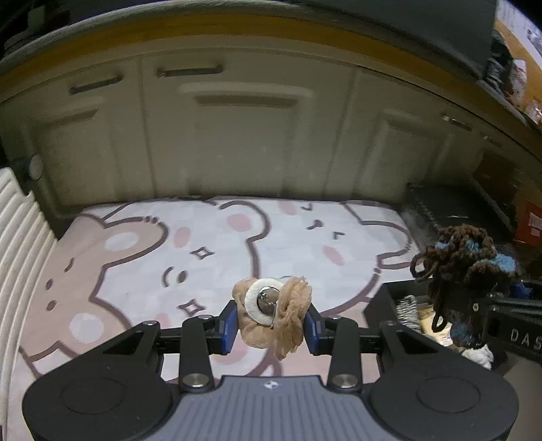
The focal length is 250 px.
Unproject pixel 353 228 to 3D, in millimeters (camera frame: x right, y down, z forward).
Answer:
(163, -37, 478)

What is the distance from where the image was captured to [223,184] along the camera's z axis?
481 millimetres

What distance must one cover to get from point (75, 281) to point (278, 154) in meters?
0.423

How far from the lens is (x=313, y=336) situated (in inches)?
4.03

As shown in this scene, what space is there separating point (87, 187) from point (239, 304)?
0.489 m

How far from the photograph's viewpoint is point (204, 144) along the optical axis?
0.410 meters

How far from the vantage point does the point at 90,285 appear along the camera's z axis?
1.055ft

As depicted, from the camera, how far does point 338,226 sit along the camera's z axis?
47.7 cm

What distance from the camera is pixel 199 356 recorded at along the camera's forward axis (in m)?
0.073

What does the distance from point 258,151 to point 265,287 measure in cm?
35.9

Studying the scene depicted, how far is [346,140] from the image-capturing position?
1.422 ft

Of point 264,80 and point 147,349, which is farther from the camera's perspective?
point 264,80

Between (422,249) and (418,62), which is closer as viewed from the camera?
(418,62)

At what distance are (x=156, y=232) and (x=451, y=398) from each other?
17.67 inches

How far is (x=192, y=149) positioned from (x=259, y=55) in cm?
20.3

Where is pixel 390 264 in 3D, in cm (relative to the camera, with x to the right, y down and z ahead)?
(21.9, 3.1, 42.6)

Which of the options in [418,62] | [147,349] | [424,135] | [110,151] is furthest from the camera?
[424,135]

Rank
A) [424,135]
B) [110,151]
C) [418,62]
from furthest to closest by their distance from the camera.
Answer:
[424,135]
[110,151]
[418,62]

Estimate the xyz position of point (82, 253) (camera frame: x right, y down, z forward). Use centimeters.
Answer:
(-33.6, 1.1, 36.0)

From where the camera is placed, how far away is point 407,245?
1.546ft

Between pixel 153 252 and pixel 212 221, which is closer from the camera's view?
pixel 153 252

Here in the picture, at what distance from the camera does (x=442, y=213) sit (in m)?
0.435

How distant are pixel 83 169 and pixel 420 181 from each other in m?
0.750
